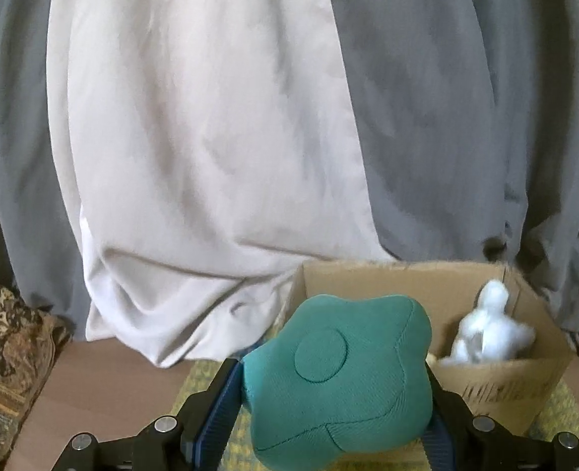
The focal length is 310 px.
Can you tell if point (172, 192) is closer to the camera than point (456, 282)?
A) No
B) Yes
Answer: A)
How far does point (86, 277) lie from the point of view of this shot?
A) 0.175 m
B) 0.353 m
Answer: B)
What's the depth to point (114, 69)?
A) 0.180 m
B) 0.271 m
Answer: B)
